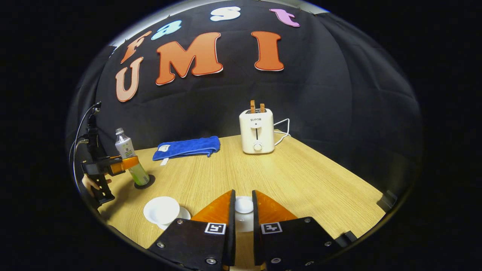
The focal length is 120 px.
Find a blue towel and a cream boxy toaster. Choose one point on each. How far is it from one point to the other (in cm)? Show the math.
Blue towel: at (203, 146), depth ~ 55.8 cm
Cream boxy toaster: at (257, 127), depth ~ 42.2 cm
Difference across the image ~ 25.0 cm
Depth difference = 55.8 - 42.2 = 13.6 cm
Distance = sqrt(difference across the image**2 + depth difference**2) = sqrt(25.0**2 + 13.6**2) = 28.5 cm
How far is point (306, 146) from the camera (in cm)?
45.5
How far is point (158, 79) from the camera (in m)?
0.485
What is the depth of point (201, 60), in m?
0.492
